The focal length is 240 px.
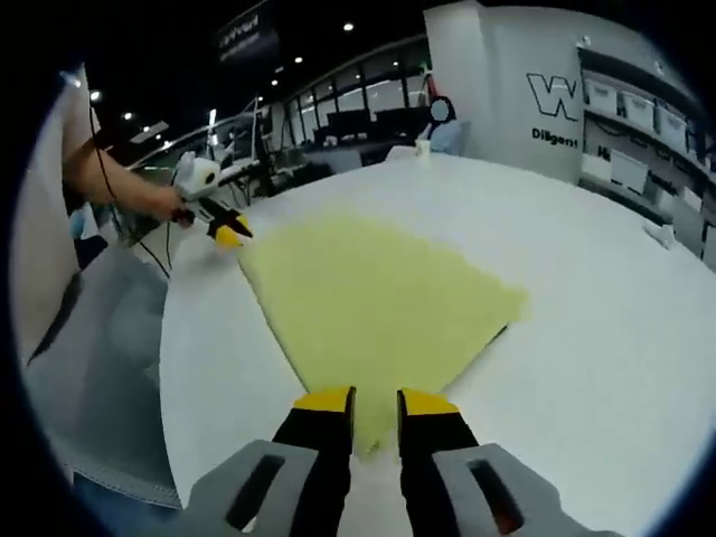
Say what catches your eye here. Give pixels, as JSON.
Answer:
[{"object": "table", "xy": [604, 280]}]

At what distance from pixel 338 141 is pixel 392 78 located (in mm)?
1992

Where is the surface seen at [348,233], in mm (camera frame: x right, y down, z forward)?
(-36, -75, 380)

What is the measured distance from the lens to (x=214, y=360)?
7.77 inches

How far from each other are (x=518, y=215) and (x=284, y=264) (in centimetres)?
42.8

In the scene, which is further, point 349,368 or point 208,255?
point 208,255

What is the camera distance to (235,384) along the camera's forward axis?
0.17 m

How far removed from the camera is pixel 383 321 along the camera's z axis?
8.66 inches

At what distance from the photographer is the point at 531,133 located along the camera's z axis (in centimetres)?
166.3

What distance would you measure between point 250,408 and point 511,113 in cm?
287.5

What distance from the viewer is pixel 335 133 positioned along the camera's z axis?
8.031 feet

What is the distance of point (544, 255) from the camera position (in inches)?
10.77

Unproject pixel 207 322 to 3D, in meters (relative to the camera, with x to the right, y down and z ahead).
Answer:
(-0.208, 0.055, 0.247)

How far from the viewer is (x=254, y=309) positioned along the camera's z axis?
25.8cm

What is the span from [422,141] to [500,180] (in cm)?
49.2

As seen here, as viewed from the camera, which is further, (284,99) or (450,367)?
(284,99)

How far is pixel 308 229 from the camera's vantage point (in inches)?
16.47

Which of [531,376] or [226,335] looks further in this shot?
[226,335]
